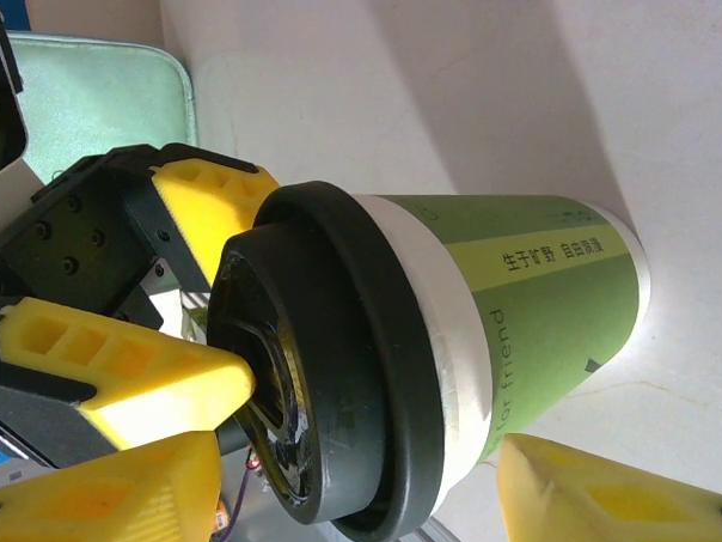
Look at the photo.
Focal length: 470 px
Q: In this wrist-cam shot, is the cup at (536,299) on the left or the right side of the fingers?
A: Looks like right.
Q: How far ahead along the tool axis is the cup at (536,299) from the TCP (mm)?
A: 27 mm.
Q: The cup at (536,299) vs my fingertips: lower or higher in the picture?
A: The cup at (536,299) is higher in the picture.
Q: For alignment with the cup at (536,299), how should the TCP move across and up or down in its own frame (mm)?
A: You'd move 41 mm right and 21 mm up.
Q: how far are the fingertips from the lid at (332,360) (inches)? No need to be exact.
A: Looks like 1 in.
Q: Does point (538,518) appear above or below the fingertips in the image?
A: Point (538,518) appears below the fingertips in the image.
